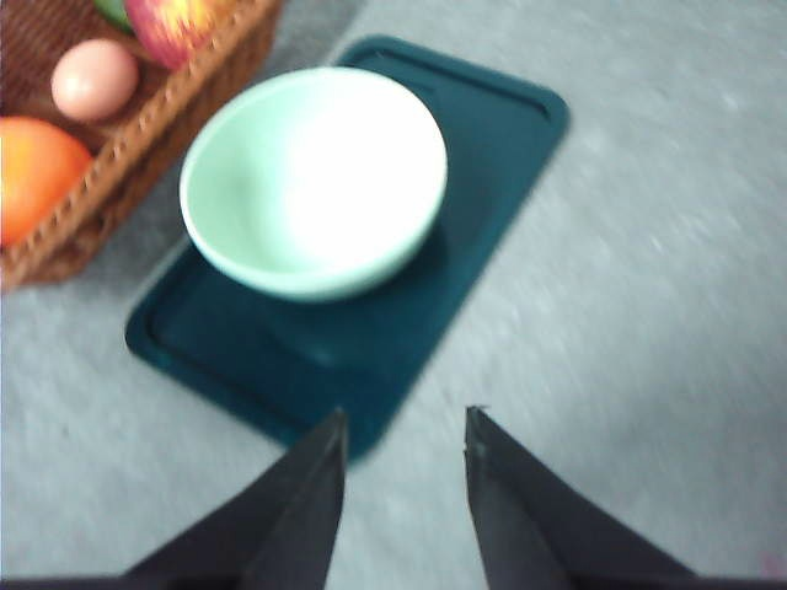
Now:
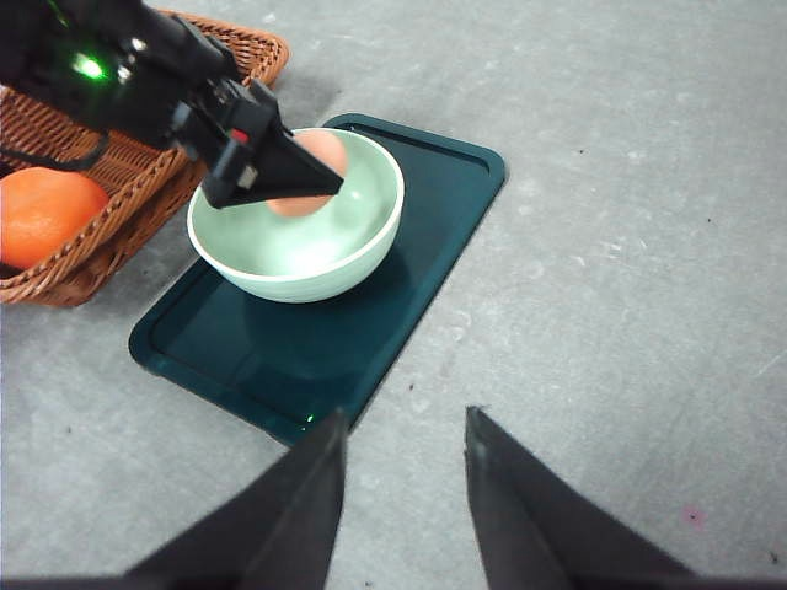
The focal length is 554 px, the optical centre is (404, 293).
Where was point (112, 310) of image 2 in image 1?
[105, 287]
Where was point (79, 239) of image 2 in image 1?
[55, 218]
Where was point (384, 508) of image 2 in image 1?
[415, 545]
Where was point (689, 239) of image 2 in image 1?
out of view
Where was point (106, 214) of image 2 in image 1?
[85, 186]
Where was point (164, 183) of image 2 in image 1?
[153, 139]
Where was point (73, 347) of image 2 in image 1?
[65, 332]
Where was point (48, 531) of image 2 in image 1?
[50, 549]
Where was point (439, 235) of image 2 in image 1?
[484, 204]
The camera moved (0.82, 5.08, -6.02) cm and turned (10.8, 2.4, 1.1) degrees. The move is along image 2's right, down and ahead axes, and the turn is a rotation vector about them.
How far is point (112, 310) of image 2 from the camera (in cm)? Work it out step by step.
Match in image 1: (105, 287)
Lens distortion: small
With the camera's turn undone = (105, 287) rotated by (-10.8, -2.4, -1.1) degrees = (70, 400)
Shift in y = 400 - 310 = 90 px
Pixels from centre = 400 - 293 = 107 px
Depth = (focal length × move down - pixels from centre × move ahead) / shift = (554 × 5.08 - 107 × (-6.02)) / 90 = (2814.32 - (-644.14)) / 90 = 3458.46 / 90 = 38.4 cm
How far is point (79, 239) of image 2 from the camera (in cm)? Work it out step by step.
Match in image 1: (55, 218)
Lens distortion: small
With the camera's turn undone = (55, 218) rotated by (-10.8, -2.4, -1.1) degrees = (24, 329)
Shift in y = 329 - 239 = 90 px
Pixels from centre = 329 - 293 = 36 px
Depth = (focal length × move down - pixels from centre × move ahead) / shift = (554 × 5.08 - 36 × (-6.02)) / 90 = (2814.32 - (-216.72)) / 90 = 3031.04 / 90 = 33.7 cm
